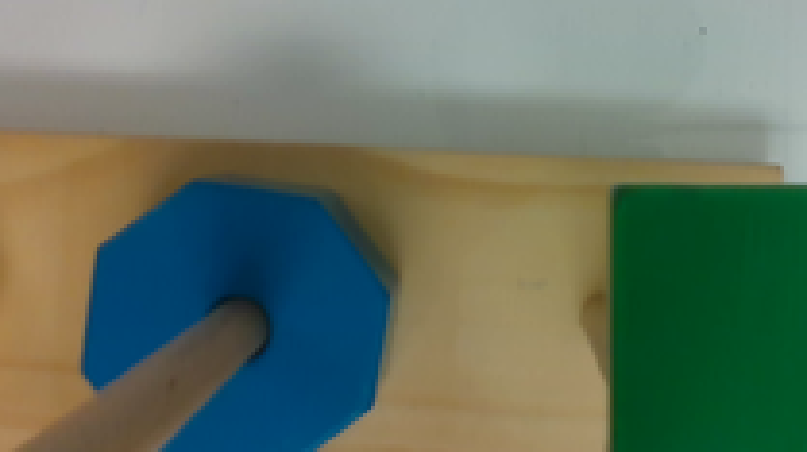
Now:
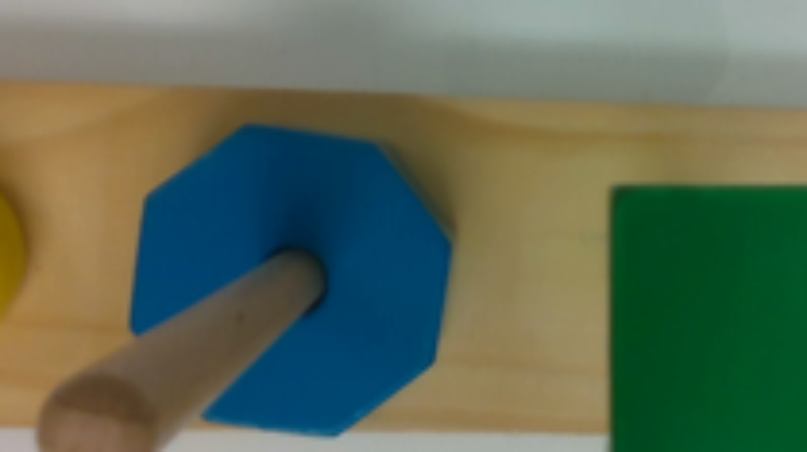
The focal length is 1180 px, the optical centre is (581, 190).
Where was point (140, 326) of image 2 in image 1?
[92, 372]
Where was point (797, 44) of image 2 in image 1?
[729, 100]
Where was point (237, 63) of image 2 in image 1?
[192, 113]
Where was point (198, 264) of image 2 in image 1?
[147, 313]
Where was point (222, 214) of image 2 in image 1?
[170, 265]
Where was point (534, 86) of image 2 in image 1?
[478, 137]
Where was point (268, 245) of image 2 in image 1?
[214, 295]
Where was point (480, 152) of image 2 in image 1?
[423, 203]
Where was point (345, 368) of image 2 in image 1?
[287, 413]
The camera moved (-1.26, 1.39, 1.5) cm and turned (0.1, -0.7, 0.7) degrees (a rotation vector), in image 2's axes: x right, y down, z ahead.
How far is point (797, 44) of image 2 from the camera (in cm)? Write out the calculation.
Match in image 1: (729, 100)
Lens distortion: small
Without the rotation = (729, 100) rotated by (-0.1, 0.7, -0.7) degrees = (743, 100)
Parallax in y = 100 - 44 = 56 px
Pixels from centre = 100 - 190 = -90 px
Depth = (focal length · move down - pixels from centre · move ahead) / parallax = (1180 · 1.39 - (-90) · 1.5) / 56 = (1640.2 - (-135)) / 56 = 1775.2 / 56 = 31.7 cm
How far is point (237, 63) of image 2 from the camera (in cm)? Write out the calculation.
Match in image 1: (192, 113)
Lens distortion: small
Without the rotation = (192, 113) rotated by (-0.1, 0.7, -0.7) degrees = (207, 120)
Parallax in y = 120 - 63 = 57 px
Pixels from centre = 120 - 190 = -70 px
Depth = (focal length · move down - pixels from centre · move ahead) / parallax = (1180 · 1.39 - (-70) · 1.5) / 57 = (1640.2 - (-105)) / 57 = 1745.2 / 57 = 30.6 cm
